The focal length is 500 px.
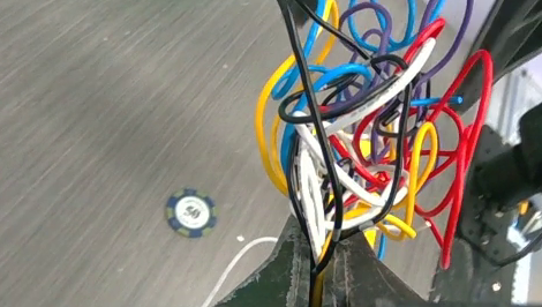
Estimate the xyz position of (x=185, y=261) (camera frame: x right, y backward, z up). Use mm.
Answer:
(-63, -383, -81)

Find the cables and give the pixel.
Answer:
(364, 115)

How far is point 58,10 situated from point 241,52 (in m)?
0.164

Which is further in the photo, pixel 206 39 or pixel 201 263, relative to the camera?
pixel 206 39

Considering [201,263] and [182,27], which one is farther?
[182,27]

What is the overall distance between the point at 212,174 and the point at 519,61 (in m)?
0.283

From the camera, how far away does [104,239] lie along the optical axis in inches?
14.35

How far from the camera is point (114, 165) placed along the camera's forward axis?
395mm

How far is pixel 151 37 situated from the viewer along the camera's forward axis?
1.538ft

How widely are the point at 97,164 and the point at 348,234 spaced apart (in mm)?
306

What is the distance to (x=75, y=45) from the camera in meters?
0.428

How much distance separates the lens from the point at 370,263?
0.324 ft

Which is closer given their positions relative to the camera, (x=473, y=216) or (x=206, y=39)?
(x=206, y=39)

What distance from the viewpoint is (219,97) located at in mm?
471

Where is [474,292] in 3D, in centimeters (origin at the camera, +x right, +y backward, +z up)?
(21.7, -50.4, -14.8)

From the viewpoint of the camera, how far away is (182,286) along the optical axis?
373 millimetres

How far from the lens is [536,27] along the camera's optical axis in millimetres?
198

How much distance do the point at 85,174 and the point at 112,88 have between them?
0.267ft
